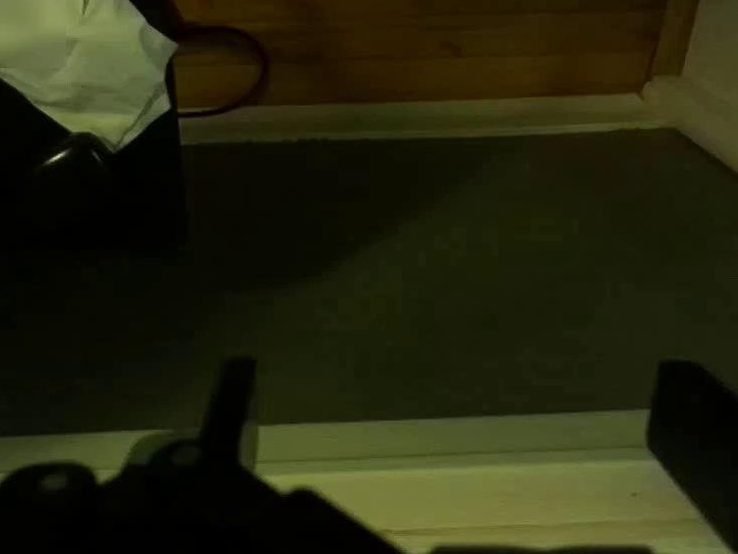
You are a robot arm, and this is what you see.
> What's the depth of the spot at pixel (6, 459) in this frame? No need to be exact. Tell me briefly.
In camera coordinates, the spot at pixel (6, 459) has a depth of 49 cm.
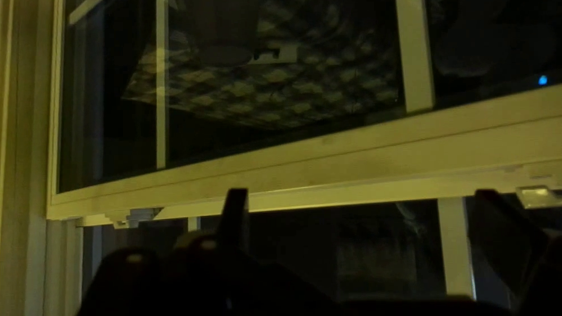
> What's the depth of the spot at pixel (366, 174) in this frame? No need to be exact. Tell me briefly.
In camera coordinates, the spot at pixel (366, 174) has a depth of 24 cm.
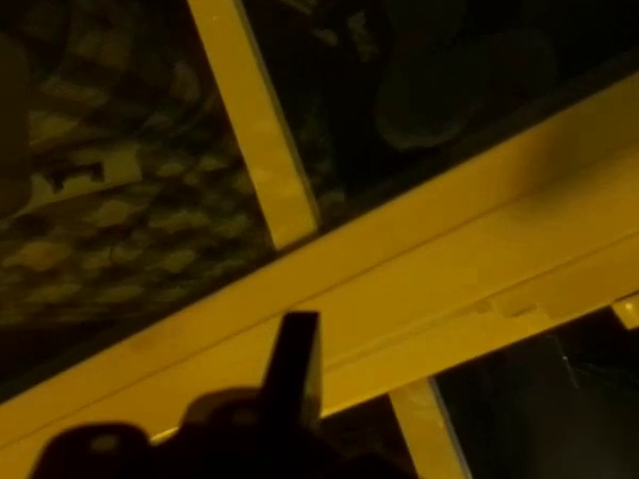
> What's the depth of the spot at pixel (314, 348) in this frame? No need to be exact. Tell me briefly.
In camera coordinates, the spot at pixel (314, 348) has a depth of 14 cm.
